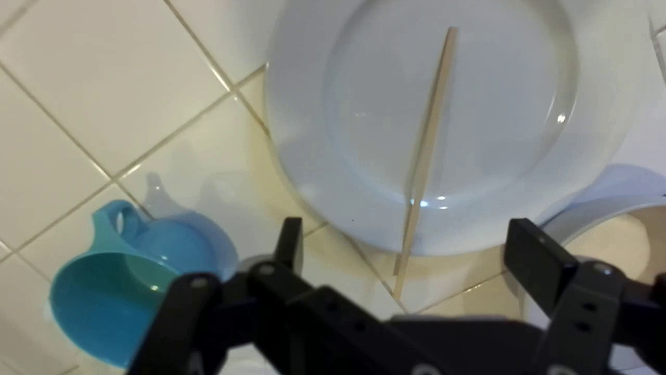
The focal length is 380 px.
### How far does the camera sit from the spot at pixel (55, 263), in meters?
About 0.302 meters from the camera.

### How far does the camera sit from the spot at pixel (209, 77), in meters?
About 0.239 meters from the camera.

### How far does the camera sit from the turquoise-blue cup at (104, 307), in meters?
About 0.268 meters from the camera.

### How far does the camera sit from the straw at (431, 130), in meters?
About 0.241 meters from the camera.

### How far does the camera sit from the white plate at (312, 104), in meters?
About 0.228 meters from the camera.

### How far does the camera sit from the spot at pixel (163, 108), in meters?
About 0.248 meters from the camera.

